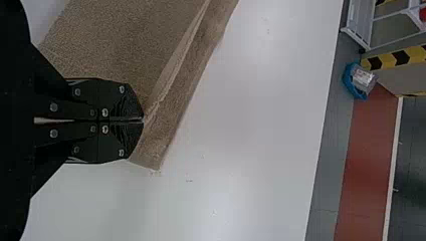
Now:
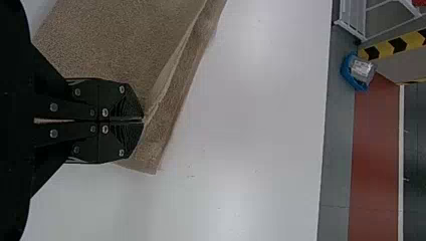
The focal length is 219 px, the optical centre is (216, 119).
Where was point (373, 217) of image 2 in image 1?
[360, 224]
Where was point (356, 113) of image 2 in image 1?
[353, 122]
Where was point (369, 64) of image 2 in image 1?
[370, 74]
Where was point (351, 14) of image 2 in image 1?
[358, 23]
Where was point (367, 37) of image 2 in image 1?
[371, 47]
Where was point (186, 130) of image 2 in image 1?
[189, 133]
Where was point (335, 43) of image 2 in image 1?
[339, 50]
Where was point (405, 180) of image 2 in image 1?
[394, 190]
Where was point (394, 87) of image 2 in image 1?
[393, 99]
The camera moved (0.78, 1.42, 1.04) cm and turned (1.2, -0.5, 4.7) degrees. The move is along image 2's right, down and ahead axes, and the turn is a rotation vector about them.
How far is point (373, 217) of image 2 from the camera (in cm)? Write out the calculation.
Match in image 1: (360, 224)
Lens distortion: small
With the camera's turn undone = (360, 224) rotated by (-1.2, 0.5, -4.7) degrees = (373, 218)
Shift in y = 218 - 217 = 1 px, too small to triangulate
Depth by eye ≈ 192.7 cm
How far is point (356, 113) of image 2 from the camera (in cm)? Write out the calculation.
Match in image 1: (353, 122)
Lens distortion: small
With the camera's turn undone = (353, 122) rotated by (-1.2, 0.5, -4.7) degrees = (356, 115)
Shift in y = 115 - 113 = 2 px, too small to triangulate
Depth by eye ≈ 192.4 cm
